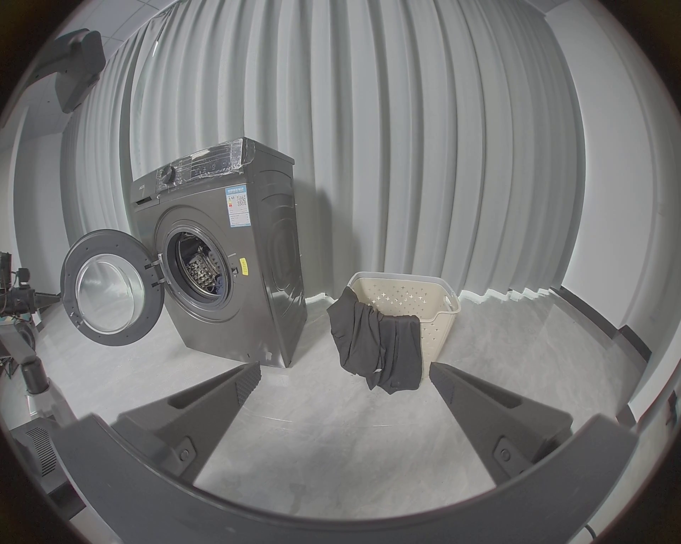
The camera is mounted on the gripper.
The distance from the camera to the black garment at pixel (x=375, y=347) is 54.7 cm.
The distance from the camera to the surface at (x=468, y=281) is 117.6 cm.
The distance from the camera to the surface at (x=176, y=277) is 59.6 cm.
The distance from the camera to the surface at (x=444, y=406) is 52.6 cm.
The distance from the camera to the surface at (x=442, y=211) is 94.1 cm.
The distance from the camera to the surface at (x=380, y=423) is 50.6 cm.
